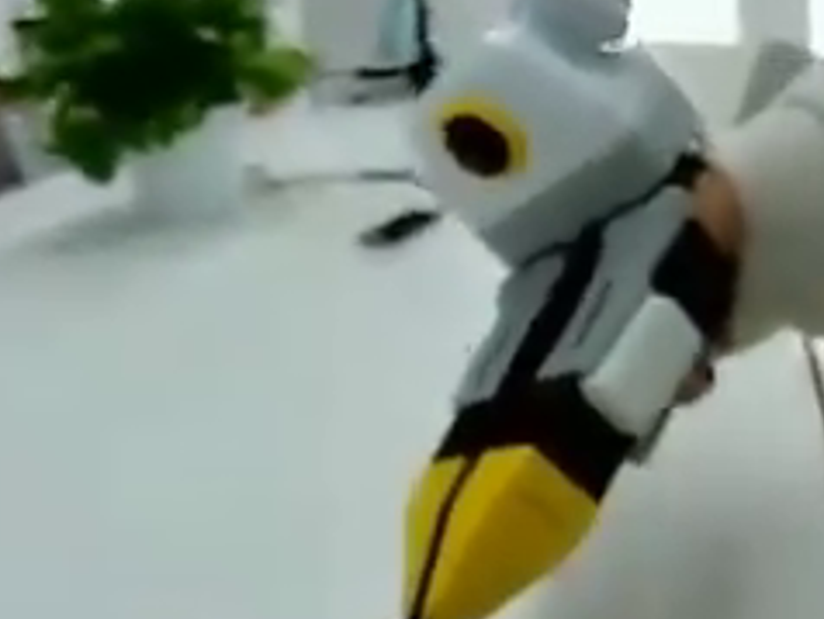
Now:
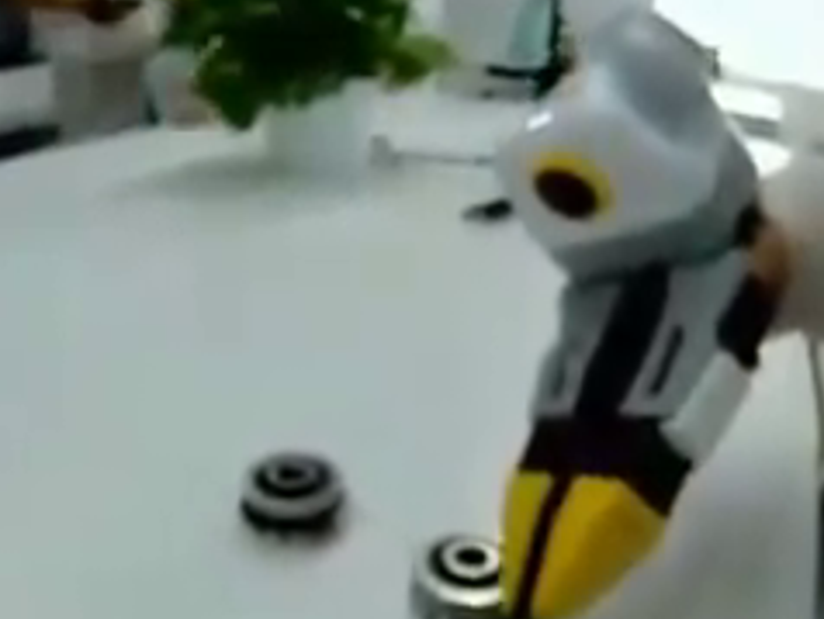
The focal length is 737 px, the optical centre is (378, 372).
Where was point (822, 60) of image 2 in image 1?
[691, 13]
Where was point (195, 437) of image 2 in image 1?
[85, 607]
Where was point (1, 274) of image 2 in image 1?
out of view
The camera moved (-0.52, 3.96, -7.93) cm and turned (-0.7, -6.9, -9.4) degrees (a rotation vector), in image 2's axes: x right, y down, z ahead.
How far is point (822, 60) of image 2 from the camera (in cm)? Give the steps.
In image 1: (691, 13)
Lens distortion: too large to triangulate
Depth ≈ 403.2 cm
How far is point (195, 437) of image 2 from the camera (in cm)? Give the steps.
In image 1: (85, 607)
Lens distortion: too large to triangulate
Depth ≈ 35.6 cm
